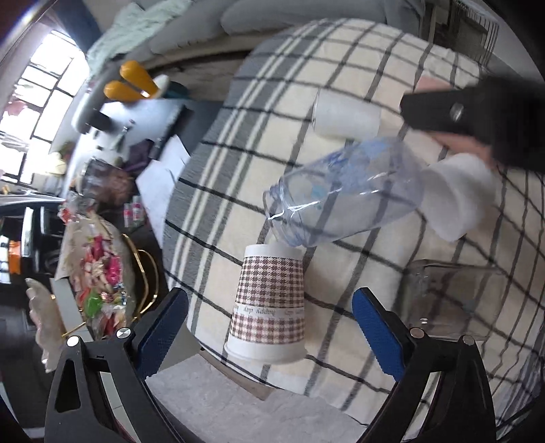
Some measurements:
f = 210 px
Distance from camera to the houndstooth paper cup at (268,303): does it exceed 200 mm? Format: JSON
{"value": false}

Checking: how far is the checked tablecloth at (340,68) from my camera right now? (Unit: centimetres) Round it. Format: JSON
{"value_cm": 21}

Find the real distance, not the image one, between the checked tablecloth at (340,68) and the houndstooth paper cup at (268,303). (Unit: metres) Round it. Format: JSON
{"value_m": 0.30}

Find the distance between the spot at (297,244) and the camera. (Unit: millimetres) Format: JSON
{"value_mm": 165}

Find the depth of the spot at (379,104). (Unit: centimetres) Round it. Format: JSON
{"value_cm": 19}

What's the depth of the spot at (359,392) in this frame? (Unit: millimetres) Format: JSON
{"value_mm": 161}

